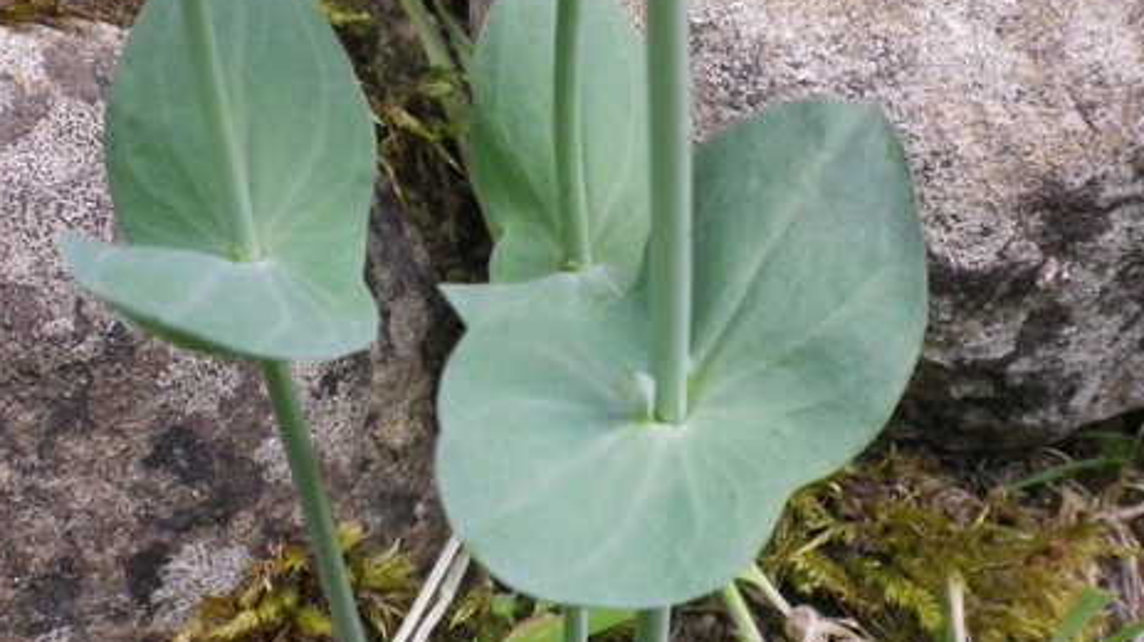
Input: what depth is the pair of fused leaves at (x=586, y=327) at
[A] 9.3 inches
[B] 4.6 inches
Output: A
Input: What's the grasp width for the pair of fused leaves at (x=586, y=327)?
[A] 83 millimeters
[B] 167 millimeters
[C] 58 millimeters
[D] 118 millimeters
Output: C
